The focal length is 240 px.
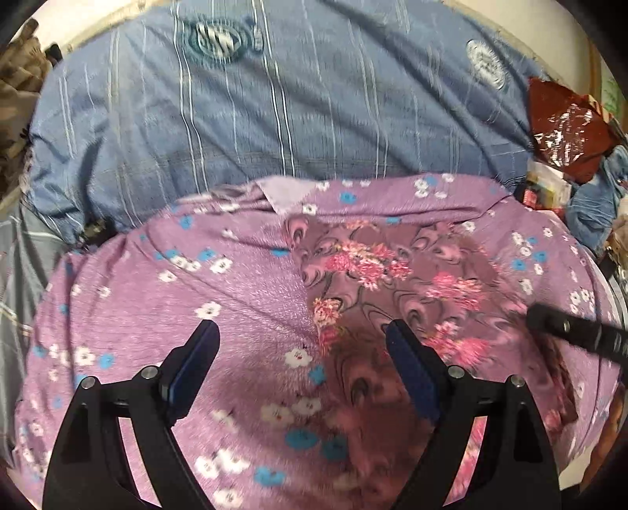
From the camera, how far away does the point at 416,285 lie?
18.9 centimetres

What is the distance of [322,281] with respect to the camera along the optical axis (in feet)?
0.61

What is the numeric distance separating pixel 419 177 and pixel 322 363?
31.5 centimetres

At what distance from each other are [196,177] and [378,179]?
0.29 m

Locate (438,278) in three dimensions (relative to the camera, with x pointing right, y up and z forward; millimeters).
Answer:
(125, -20, 197)

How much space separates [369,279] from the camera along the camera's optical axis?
185 millimetres

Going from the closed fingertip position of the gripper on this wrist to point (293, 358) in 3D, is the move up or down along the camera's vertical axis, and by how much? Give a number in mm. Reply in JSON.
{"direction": "down", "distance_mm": 42}

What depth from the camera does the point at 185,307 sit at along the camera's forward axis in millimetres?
215

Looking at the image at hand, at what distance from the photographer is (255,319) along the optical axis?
20.3cm

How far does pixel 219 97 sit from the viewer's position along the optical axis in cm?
28.6

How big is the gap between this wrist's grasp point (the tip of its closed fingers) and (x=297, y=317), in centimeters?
7.5

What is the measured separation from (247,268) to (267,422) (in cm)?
15.7

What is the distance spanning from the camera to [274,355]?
173mm

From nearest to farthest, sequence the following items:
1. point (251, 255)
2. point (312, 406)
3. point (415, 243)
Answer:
point (312, 406)
point (415, 243)
point (251, 255)

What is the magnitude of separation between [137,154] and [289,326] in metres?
0.35

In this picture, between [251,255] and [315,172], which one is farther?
[315,172]

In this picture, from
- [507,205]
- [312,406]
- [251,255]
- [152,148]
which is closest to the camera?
[312,406]

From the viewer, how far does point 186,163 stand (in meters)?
0.32

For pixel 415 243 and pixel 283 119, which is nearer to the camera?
pixel 415 243

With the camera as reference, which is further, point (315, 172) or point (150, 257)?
point (315, 172)

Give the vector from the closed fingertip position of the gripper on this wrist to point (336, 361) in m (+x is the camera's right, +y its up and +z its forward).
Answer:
(0.022, -0.031, 0.012)

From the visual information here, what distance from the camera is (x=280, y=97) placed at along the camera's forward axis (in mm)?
299

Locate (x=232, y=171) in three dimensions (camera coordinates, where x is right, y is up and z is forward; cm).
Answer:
(-10.4, 12.8, 33.5)

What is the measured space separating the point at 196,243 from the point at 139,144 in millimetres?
208

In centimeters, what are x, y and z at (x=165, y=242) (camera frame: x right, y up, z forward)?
(-18.8, 2.0, 29.4)

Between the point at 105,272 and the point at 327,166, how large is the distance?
366 mm

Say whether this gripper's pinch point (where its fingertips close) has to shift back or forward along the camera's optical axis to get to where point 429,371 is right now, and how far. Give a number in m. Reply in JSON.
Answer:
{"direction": "back", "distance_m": 0.061}
